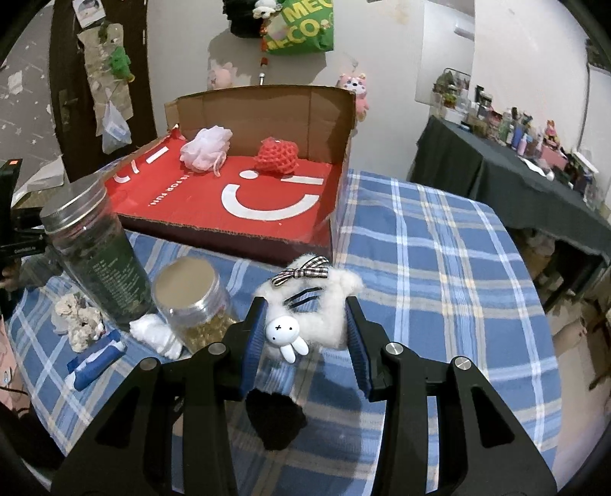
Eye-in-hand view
Calculate the distance from the surface at (189, 349) to the surface at (212, 251). Use a full sentence. Measured in 3D, the distance from the surface at (189, 349) to the surface at (212, 251) is 10.9 cm.
In the actual world, the surface at (434, 302) is how far from the surface at (231, 402)? Use a full sentence. The vector from the surface at (434, 302) to the surface at (231, 402) has a length of 18.8 cm.
Need the closer of the surface at (366, 216) and the surface at (189, 349) to the camera. Use a full sentence. The nearer to the camera, of the surface at (366, 216) and the surface at (189, 349), is the surface at (189, 349).
Quick one: depth of the surface at (212, 251)? Use a full sentence. From where the picture was taken, the surface at (212, 251) is about 22.1 cm away.
Tell me the distance from the camera to the surface at (142, 133). Use a full sentence. The depth at the surface at (142, 133) is 128.4 cm.
The surface at (231, 402) and the surface at (259, 197): which of them is farther from the lens? Use a full sentence. Of the two, the surface at (231, 402) and the surface at (259, 197), the farther is the surface at (259, 197).
How far from the surface at (142, 133) is the surface at (366, 216)? Use a full sentence. From the surface at (366, 216) to the surface at (142, 133) it is 177.1 cm.
Camera distance of the surface at (434, 302)? Use a full sentence. Along the camera's viewing axis, the surface at (434, 302) is 19.0 cm out.
